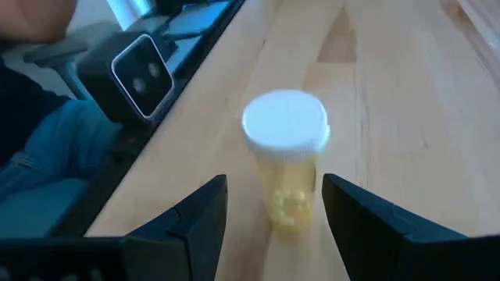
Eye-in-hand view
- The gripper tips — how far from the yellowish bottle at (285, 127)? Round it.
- 0.04 metres
